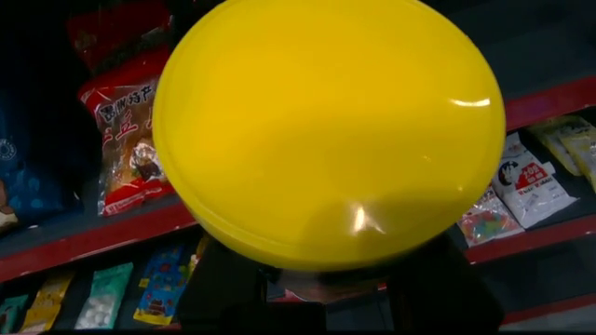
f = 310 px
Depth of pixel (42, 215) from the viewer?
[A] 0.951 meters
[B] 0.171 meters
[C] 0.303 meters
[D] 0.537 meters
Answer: D
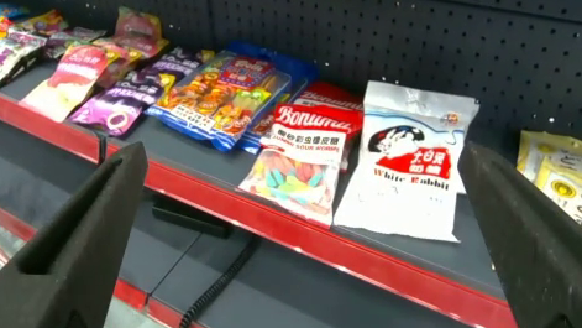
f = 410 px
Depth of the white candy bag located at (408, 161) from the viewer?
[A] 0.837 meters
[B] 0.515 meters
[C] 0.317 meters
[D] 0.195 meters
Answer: B
